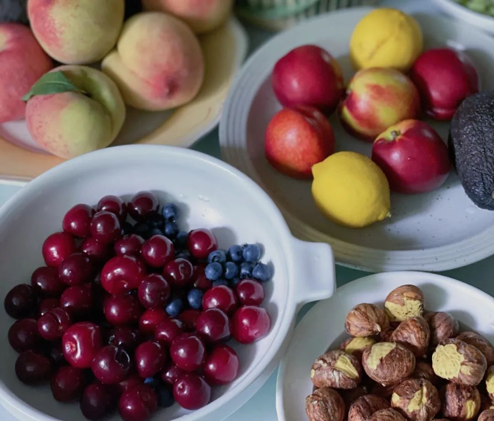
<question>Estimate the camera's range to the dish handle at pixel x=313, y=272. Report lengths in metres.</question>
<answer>Roughly 0.485 metres.</answer>
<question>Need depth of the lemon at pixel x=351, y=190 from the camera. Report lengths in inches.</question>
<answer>Roughly 21.2 inches.</answer>
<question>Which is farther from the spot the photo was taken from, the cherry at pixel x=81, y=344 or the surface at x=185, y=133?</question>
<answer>The surface at x=185, y=133.</answer>
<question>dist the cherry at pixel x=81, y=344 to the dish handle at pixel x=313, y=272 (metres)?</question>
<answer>Roughly 0.143 metres.</answer>
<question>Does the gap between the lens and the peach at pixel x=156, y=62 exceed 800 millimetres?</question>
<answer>No.</answer>
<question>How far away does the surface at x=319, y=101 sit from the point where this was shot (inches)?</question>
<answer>Roughly 23.8 inches.</answer>
